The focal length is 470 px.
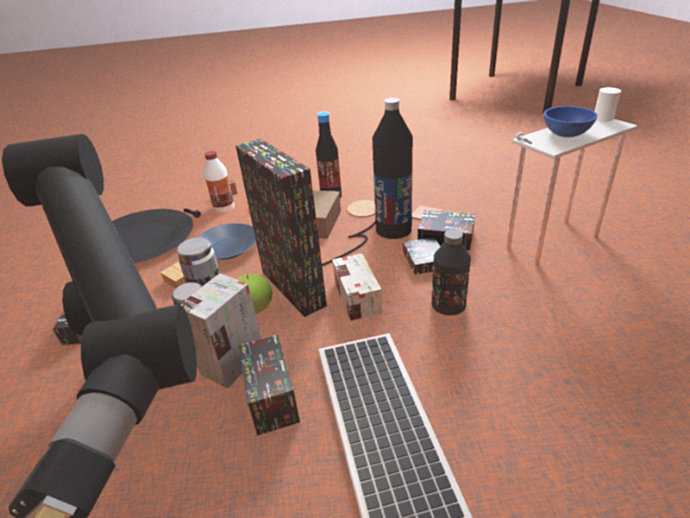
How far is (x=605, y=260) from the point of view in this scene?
987mm

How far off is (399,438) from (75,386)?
0.56 m

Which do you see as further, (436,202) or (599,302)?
(436,202)

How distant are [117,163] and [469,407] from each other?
1.44 metres

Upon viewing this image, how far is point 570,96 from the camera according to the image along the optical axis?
1.86 meters

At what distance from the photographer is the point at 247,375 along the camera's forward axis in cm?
70.1

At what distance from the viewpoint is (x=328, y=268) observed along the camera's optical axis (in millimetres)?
1036

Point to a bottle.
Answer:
[392,173]

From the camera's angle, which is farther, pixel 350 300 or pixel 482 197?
pixel 482 197

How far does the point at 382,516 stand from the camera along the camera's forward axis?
576 millimetres

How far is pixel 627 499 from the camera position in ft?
1.93

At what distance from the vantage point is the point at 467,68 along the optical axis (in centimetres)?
231.0

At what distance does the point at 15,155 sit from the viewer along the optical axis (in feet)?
2.06

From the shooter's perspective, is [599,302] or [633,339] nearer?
[633,339]

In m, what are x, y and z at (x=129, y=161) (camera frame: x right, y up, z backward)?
(-0.747, 0.340, -1.638)

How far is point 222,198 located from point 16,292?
51.2cm

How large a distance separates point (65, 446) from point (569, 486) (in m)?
0.58

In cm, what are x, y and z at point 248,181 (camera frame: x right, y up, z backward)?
(-18.0, 14.4, -88.2)

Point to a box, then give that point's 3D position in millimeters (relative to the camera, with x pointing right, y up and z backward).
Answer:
(357, 287), at (23, -52, -877)
